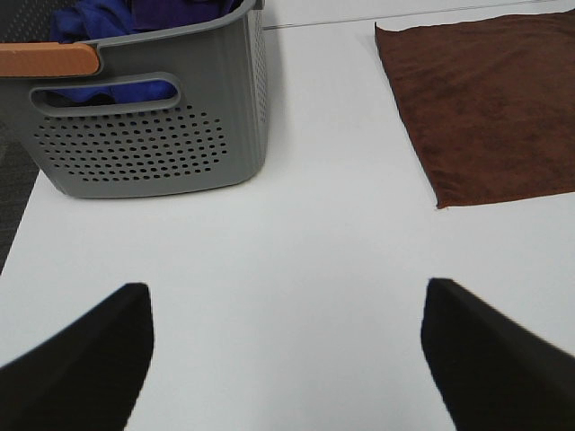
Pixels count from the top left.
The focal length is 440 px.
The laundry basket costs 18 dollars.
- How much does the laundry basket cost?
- The laundry basket costs 18 dollars.
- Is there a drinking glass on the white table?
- No, there isn't one.
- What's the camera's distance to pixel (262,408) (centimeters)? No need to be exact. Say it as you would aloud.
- Thirty-four centimetres
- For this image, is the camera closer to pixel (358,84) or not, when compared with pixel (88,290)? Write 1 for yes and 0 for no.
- 0
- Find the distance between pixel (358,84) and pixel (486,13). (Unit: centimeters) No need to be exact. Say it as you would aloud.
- Twenty-six centimetres
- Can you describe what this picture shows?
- A white table holds a grey plastic basket with dark blue fabric inside and a flat brown cloth, with two dark gripper fingers at the bottom edge.
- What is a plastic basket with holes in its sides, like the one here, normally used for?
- It is normally used for holding or carrying laundry and other household items.
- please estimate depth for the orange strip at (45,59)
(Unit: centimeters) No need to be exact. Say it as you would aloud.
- Thirty-three centimetres
